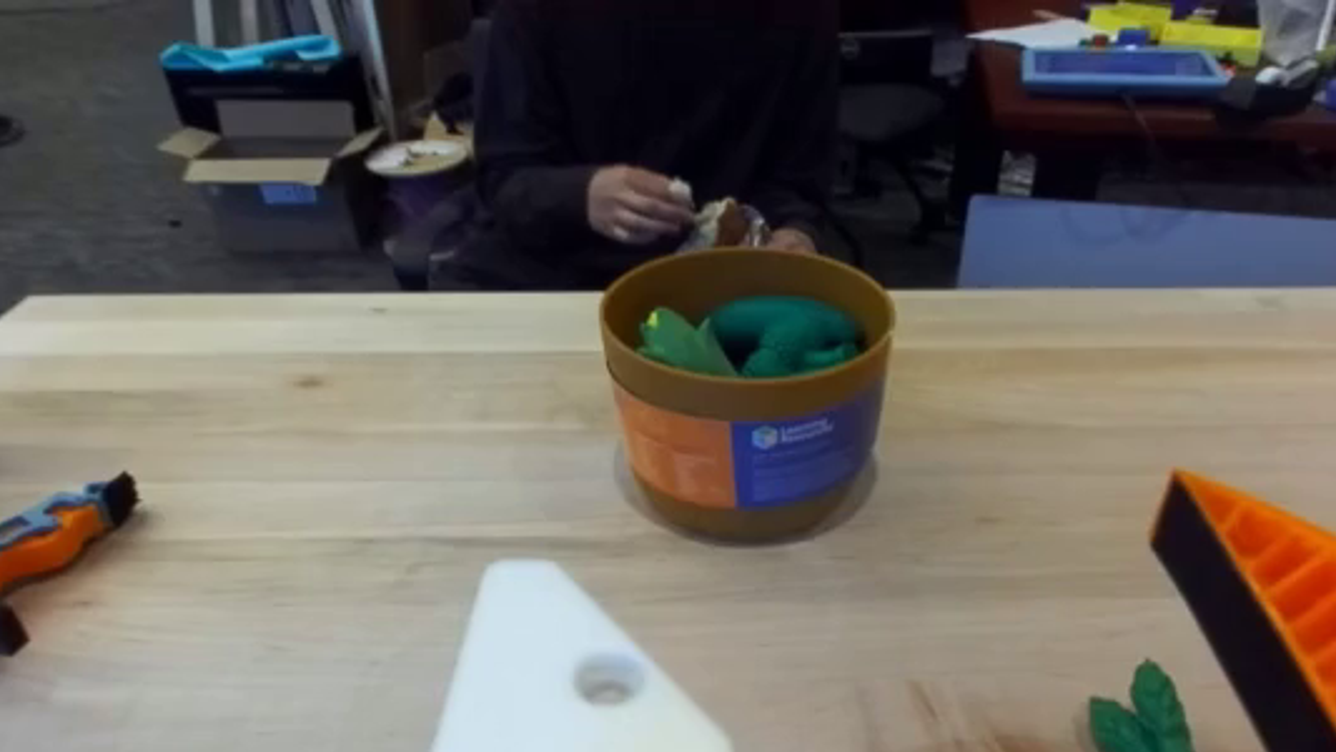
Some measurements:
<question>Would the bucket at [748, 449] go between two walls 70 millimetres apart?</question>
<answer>no</answer>
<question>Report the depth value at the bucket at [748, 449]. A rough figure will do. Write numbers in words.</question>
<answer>three hundred ninety-six millimetres</answer>
